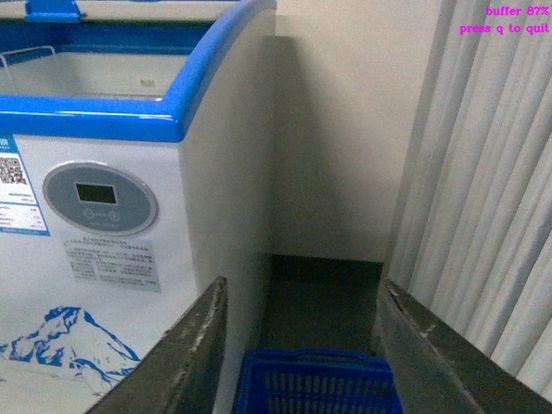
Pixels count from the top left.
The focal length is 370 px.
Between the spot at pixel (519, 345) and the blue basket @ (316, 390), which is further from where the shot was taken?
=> blue basket @ (316, 390)
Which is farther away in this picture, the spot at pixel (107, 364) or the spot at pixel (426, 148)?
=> spot at pixel (426, 148)
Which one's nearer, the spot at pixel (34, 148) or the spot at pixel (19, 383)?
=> spot at pixel (34, 148)
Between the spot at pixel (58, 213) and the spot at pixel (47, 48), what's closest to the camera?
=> spot at pixel (58, 213)
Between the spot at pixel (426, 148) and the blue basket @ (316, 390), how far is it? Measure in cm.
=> 49.3
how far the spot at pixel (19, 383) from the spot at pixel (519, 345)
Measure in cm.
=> 66.8
